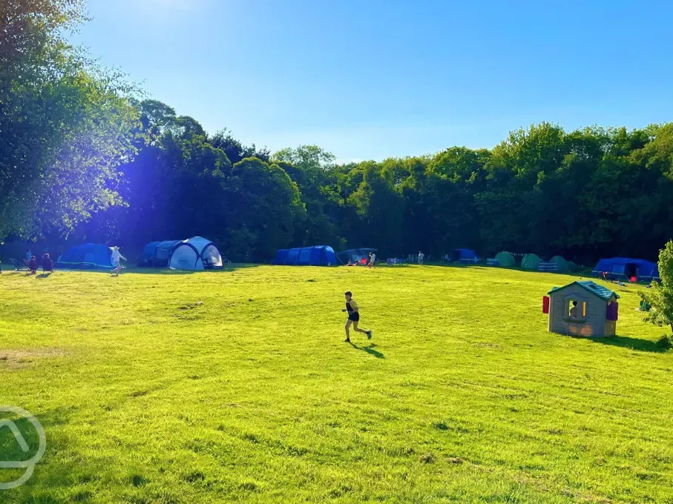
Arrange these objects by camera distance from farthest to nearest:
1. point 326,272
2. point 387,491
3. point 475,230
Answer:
point 475,230
point 326,272
point 387,491

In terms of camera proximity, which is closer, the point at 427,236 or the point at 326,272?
the point at 326,272

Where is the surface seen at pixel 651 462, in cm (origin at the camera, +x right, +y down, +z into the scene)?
(408, 273, 662)

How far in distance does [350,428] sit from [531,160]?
56.5 meters

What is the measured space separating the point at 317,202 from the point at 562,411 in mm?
48584

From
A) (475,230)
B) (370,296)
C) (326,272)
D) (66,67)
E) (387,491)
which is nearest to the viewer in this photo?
(387,491)

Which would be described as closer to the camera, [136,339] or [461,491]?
[461,491]

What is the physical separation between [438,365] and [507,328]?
621 centimetres

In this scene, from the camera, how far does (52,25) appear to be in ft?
35.0

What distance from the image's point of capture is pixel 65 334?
1361 centimetres

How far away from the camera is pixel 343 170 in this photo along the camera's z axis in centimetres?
7219

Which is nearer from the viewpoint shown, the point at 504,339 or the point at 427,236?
the point at 504,339

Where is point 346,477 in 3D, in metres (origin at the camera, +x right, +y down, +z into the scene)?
(0.11, 2.59, 5.75)

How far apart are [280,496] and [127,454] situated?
2.14 metres

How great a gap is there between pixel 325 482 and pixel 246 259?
139 ft

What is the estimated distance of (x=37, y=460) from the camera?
5.88 metres

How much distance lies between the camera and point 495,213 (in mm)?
57930

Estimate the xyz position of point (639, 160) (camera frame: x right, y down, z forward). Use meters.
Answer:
(30.06, -9.11, 50.73)

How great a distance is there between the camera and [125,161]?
15.4 m

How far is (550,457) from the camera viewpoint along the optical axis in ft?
21.4

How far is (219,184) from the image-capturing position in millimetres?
47024

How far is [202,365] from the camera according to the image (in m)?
10.8

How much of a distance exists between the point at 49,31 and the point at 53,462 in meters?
9.23
